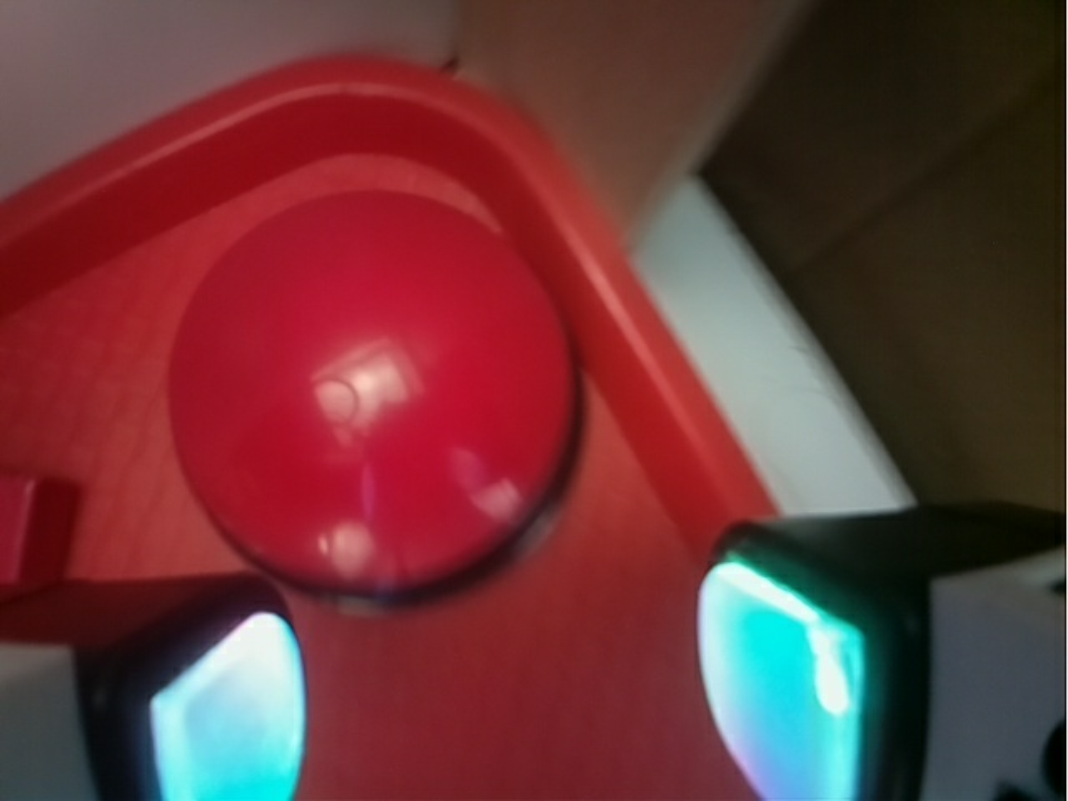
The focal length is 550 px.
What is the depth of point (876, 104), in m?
0.12
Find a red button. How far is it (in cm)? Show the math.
Location: (376, 379)
Edges: (292, 209), (450, 579)
Size in the image = √((450 − 292)² + (579 − 209)²) = 402 px
Real size ≈ 7.4 cm
Distance from the camera = focal length × real size ÷ size in the image = 550 × 7.4 ÷ 402 = 10.1 cm
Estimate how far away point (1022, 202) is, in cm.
10.0
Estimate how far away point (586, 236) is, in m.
0.12
